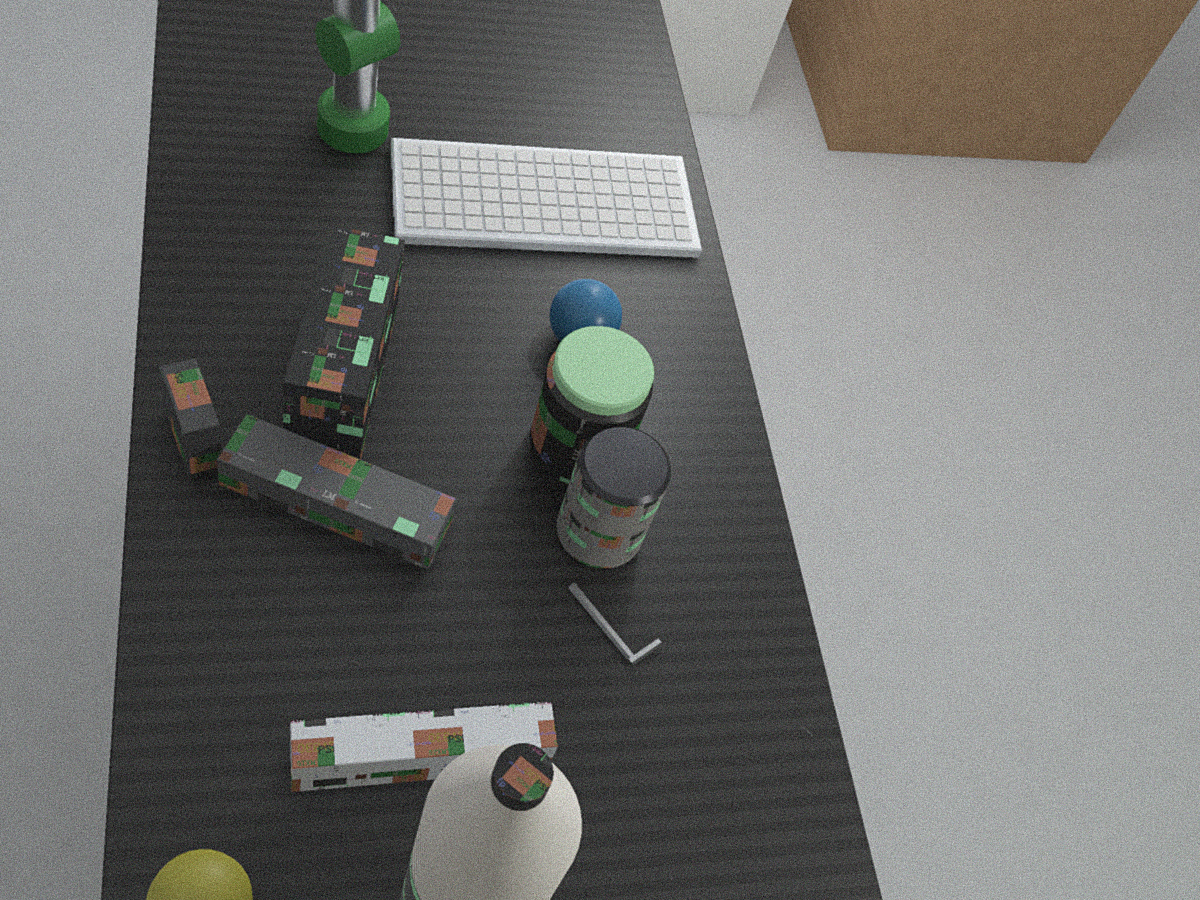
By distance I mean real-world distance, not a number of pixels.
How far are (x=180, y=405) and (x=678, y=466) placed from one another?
42.4cm

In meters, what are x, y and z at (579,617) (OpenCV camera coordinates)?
(-0.017, 0.136, 1.059)

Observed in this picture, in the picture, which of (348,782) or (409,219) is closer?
(348,782)

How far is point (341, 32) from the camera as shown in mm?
1178

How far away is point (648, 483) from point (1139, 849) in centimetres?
130.6

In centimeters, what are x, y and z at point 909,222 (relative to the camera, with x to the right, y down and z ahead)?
(60.8, -44.7, 256.8)

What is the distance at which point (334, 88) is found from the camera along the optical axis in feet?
4.122

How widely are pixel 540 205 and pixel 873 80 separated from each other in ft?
4.641

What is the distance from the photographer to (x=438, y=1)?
4.740 ft

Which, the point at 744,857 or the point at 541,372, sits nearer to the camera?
the point at 744,857

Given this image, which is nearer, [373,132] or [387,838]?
[387,838]

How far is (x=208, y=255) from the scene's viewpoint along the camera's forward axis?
1.188m

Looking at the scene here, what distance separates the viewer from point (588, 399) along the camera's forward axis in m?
1.032

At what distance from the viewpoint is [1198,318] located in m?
2.580

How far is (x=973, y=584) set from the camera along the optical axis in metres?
2.120

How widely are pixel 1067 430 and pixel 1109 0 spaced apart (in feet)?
2.623

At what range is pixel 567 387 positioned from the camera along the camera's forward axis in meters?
1.035
